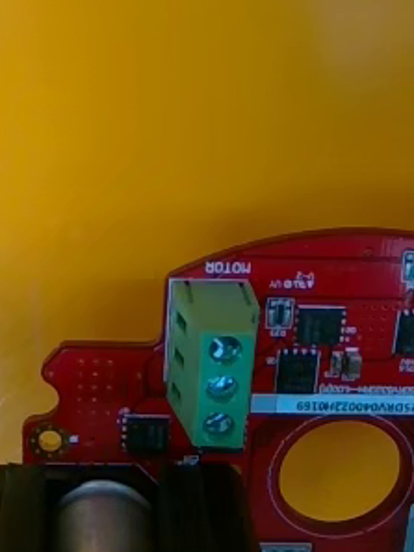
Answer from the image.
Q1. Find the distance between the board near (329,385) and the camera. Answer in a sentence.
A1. The z-distance from the camera to the board near (329,385) is 11.7 cm.

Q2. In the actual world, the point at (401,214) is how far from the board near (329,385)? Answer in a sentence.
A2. The segment joining the point at (401,214) and the board near (329,385) has a length of 3.1 cm.

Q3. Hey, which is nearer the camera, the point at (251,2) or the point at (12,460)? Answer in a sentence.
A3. Of the point at (251,2) and the point at (12,460), nearest the camera position is the point at (251,2).

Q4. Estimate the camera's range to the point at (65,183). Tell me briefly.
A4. The point at (65,183) sits 11.0 cm from the camera.

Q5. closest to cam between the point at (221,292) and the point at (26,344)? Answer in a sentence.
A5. Looking at the point at (221,292) and the point at (26,344), what sits nearer the lens is the point at (221,292).

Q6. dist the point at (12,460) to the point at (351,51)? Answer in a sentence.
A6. The estimated distance from the point at (351,51) to the point at (12,460) is 9.5 cm.

